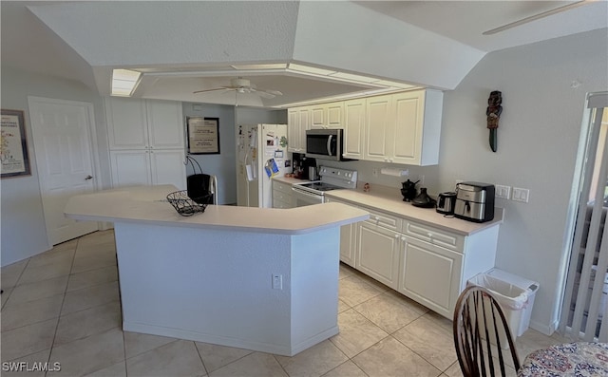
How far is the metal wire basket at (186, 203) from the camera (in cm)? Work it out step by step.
Edge pixels: (169, 193), (202, 212)
Physical size ≈ 29.4 cm
Size in pixels = √((202 − 169)² + (212 − 193)²) = 38 px
Focal length ≈ 300 px
Depth = focal length × physical size ÷ size in pixels = 300 × 29.4 ÷ 38 = 232.1 cm
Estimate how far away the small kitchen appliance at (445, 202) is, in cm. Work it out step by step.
Edge pixels: (447, 191), (447, 215)
Physical size ≈ 21.8 cm
Size in pixels = 215 − 191 = 24 px
Depth = focal length × physical size ÷ size in pixels = 300 × 21.8 ÷ 24 = 272.5 cm
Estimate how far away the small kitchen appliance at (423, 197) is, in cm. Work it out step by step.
Edge pixels: (411, 201), (436, 201)
Physical size ≈ 25.4 cm
Size in pixels = 436 − 411 = 25 px
Depth = focal length × physical size ÷ size in pixels = 300 × 25.4 ÷ 25 = 304.8 cm
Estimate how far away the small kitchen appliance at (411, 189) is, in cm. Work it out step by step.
Edge pixels: (409, 179), (409, 201)
Physical size ≈ 25.4 cm
Size in pixels = 201 − 179 = 22 px
Depth = focal length × physical size ÷ size in pixels = 300 × 25.4 ÷ 22 = 346.4 cm
